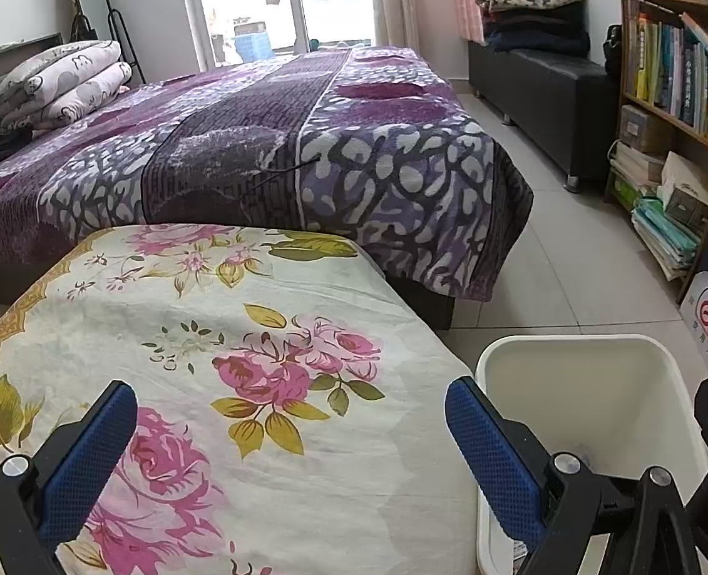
- Give me the depth of the point at <258, 10>.
- 203.8 centimetres
- Estimate the distance from the camera to the point at <148, 59>.
- 210.2 centimetres
- Say the depth of the point at <374, 147>.
- 49.7 centimetres
- What's the distance from my viewpoint to the point at <536, 112>?
- 120.8 centimetres
